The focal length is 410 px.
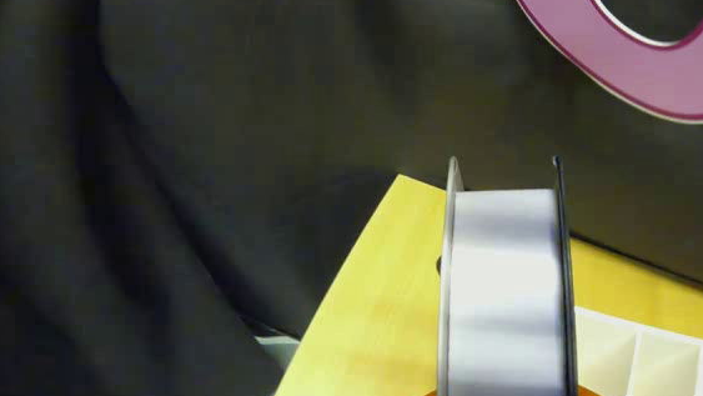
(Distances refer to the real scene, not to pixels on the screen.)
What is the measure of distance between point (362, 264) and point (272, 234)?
0.193 m

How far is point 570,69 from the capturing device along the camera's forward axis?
0.353 metres

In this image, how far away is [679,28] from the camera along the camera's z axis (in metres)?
0.233

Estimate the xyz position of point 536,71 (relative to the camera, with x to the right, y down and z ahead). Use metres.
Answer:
(0.188, -0.161, 0.380)

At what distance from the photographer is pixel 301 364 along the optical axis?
44.5cm

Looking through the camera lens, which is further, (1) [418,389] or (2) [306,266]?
(2) [306,266]

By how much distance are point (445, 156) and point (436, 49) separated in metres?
0.195

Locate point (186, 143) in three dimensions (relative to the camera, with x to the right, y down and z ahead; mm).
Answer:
(-221, -79, 486)

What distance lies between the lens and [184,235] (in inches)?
23.95

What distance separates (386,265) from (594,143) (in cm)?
33.0

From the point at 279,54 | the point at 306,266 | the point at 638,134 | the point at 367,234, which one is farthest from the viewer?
the point at 306,266

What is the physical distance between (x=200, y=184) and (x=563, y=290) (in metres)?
0.528

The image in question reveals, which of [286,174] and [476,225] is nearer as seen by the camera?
[476,225]

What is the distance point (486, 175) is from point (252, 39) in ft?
1.257

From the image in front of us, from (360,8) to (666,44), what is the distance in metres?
0.319

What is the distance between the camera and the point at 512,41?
0.370 meters

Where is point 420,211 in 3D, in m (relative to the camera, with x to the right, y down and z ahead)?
(0.105, 0.024, 0.605)

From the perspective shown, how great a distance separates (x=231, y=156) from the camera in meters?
0.529

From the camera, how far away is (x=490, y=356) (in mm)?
98

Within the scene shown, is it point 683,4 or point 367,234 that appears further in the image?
point 367,234

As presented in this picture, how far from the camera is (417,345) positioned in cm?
46.1

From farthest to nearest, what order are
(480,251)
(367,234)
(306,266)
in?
1. (306,266)
2. (367,234)
3. (480,251)

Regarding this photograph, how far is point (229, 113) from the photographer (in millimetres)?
478
